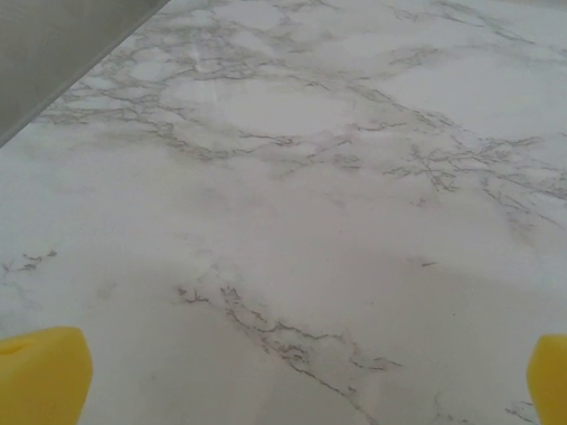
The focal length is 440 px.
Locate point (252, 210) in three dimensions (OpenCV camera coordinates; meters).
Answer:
(-0.015, -0.001, 0.219)

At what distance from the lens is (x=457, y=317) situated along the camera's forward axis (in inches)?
7.00

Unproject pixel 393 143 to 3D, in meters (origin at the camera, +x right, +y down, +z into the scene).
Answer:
(0.063, -0.039, 0.247)

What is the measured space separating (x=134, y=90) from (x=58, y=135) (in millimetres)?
56

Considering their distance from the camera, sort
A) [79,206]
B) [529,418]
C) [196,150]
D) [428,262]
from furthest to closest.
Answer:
[196,150] > [79,206] > [428,262] > [529,418]

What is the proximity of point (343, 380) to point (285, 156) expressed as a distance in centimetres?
12.6

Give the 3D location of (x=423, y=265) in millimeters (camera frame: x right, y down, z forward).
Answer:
(64, 24, 195)

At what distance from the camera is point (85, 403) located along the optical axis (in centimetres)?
16.3

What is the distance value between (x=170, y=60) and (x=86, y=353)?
25.5 centimetres

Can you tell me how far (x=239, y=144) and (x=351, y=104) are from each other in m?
0.08

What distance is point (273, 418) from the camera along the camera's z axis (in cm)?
15.6

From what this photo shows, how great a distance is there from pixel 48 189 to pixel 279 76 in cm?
15.5

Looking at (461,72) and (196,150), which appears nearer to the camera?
(196,150)

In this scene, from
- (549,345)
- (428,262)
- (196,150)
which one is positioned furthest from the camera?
(196,150)

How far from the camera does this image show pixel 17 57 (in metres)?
0.31

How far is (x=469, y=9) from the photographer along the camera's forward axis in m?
0.34

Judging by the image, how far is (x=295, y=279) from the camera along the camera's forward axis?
19.3 cm

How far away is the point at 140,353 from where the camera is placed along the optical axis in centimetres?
17.4

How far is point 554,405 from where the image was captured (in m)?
0.08

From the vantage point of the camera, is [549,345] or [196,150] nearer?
[549,345]

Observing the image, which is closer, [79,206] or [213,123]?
[79,206]

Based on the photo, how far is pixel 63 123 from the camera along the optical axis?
26.8 cm

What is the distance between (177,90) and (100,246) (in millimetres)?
124
